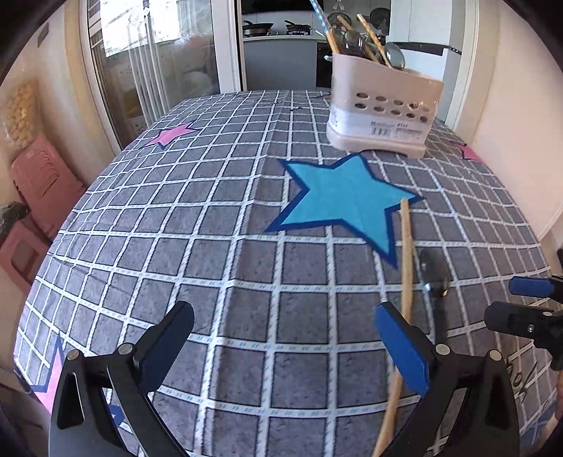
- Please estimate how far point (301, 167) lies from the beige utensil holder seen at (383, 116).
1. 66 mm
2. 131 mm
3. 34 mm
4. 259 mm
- 2
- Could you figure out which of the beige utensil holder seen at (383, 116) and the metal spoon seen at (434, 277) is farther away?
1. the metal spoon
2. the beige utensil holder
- 2
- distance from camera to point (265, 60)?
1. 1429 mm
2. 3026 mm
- 1
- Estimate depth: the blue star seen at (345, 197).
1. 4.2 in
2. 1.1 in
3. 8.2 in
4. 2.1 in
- 3
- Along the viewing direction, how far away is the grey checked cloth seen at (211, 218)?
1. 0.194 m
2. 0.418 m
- 1
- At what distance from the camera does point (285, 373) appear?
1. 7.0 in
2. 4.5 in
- 2
